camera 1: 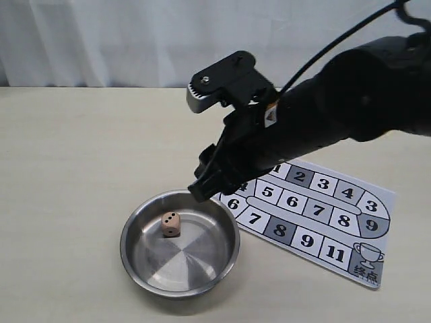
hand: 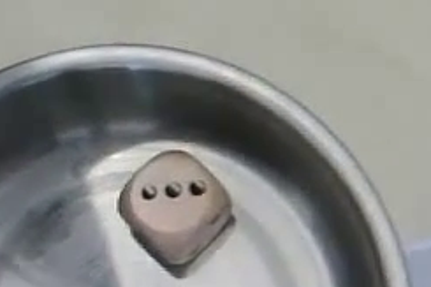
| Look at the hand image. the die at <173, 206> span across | 1.4 inches. |
